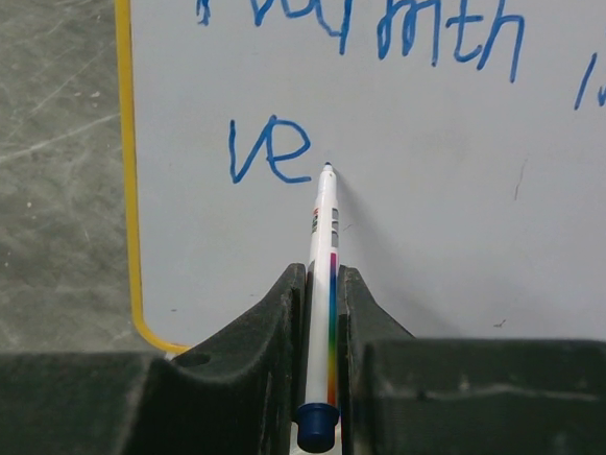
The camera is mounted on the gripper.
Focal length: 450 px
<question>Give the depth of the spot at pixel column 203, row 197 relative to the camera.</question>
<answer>9.1 inches</answer>
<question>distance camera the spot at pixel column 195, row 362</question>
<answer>3.1 inches</answer>
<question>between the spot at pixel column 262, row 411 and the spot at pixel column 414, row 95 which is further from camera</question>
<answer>the spot at pixel column 414, row 95</answer>
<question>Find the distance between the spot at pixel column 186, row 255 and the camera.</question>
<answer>9.8 inches</answer>
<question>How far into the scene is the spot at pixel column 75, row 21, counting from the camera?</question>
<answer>15.9 inches</answer>
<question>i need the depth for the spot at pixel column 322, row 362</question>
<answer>4.3 inches</answer>
